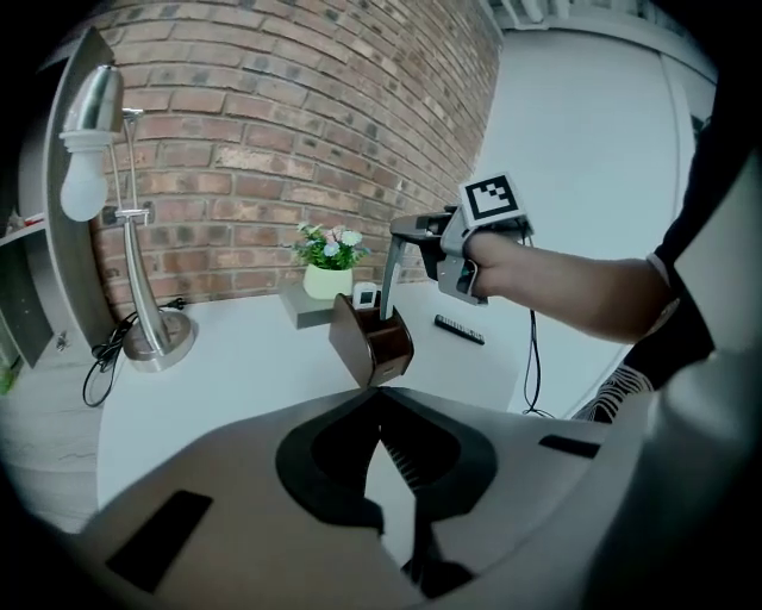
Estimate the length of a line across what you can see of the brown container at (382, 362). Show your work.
Physical span ≈ 14.3 cm
Opposite edges: (339, 355), (399, 315)
Span in pixels = √((399 − 339)² + (355 − 315)²) = 72 px
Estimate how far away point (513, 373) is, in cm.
44.9
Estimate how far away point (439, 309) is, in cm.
72.6
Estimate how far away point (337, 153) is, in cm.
39.6
